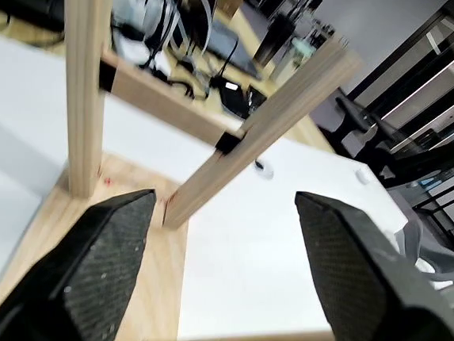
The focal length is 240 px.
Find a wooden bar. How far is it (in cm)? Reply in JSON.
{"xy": [333, 64], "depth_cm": 16.0}
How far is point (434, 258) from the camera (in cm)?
59.1
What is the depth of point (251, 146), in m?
0.203
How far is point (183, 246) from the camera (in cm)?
27.7
